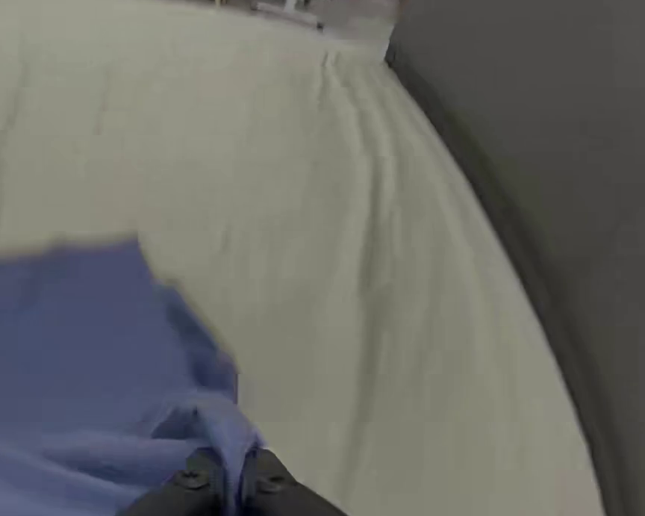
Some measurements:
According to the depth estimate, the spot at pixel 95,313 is 25.0 cm from the camera.
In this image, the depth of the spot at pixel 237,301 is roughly 30.4 cm.
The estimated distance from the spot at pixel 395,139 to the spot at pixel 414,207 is 14.5 cm.
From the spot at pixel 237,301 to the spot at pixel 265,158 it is 18.6 cm.
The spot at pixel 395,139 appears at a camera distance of 57.2 cm.
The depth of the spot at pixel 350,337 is 32.1 cm.
